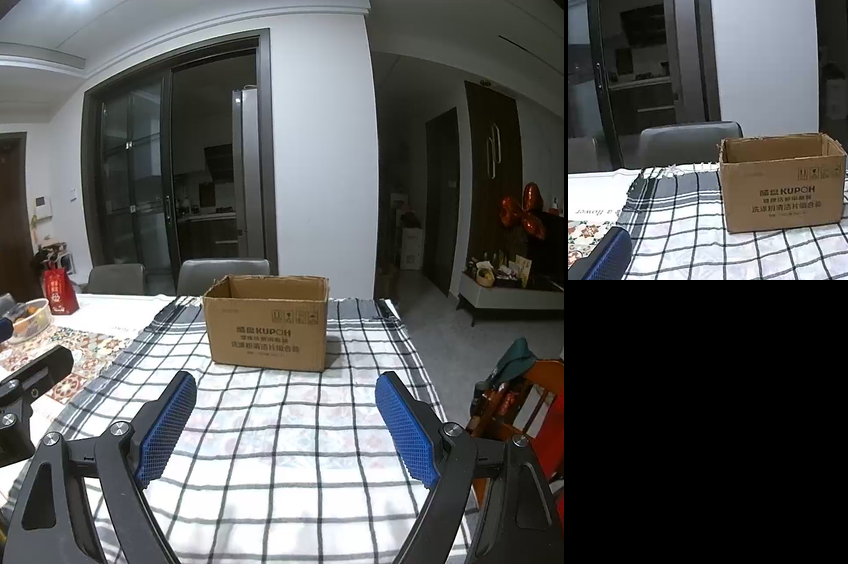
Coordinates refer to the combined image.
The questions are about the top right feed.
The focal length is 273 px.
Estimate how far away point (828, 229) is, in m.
0.515
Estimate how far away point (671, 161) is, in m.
0.892
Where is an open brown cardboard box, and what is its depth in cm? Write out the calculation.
Pixel: (782, 186)
Edge pixels: (721, 187), (844, 178)
Apparent size = sqrt((844 - 721)^2 + (187 - 178)^2) = 123 px
True size: about 23.0 cm
Depth = focal length * true size / apparent size = 273 * 23.0 / 123 = 51.0 cm
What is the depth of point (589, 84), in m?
1.562
